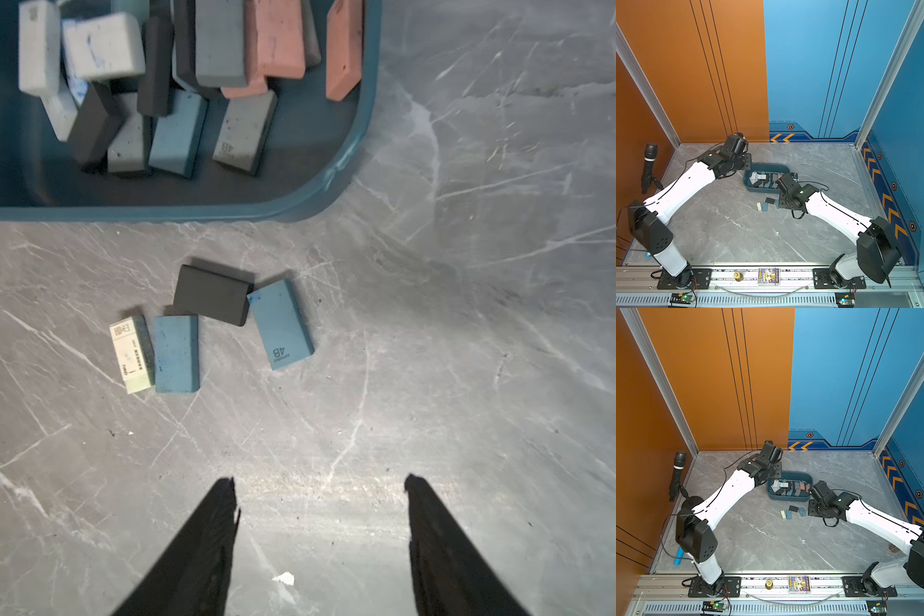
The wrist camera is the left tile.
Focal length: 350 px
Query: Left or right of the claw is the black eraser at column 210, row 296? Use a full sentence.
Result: Horizontally, the black eraser at column 210, row 296 is offset from the gripper to the left.
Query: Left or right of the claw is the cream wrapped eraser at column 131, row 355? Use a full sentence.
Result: Horizontally, the cream wrapped eraser at column 131, row 355 is offset from the gripper to the left.
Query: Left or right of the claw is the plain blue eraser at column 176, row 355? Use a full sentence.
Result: Horizontally, the plain blue eraser at column 176, row 355 is offset from the gripper to the left.
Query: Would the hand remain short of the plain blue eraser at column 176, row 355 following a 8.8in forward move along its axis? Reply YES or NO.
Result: NO
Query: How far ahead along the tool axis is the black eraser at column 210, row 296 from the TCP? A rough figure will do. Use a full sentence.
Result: The fingertips would draw even with the black eraser at column 210, row 296 after a forward move of 12cm.
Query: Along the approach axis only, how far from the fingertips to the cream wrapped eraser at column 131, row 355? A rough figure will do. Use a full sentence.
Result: The along-axis distance from the fingertips to the cream wrapped eraser at column 131, row 355 works out to 11cm.
